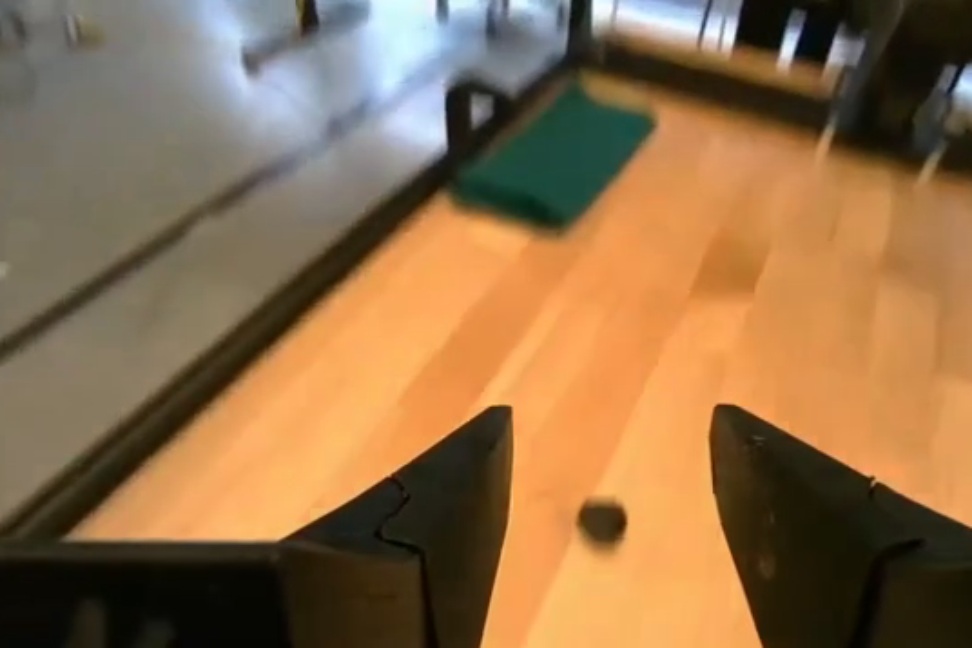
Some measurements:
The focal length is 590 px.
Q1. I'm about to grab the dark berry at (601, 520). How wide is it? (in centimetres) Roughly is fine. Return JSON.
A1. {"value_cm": 3}

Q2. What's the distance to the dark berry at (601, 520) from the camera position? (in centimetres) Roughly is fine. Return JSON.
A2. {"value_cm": 33}

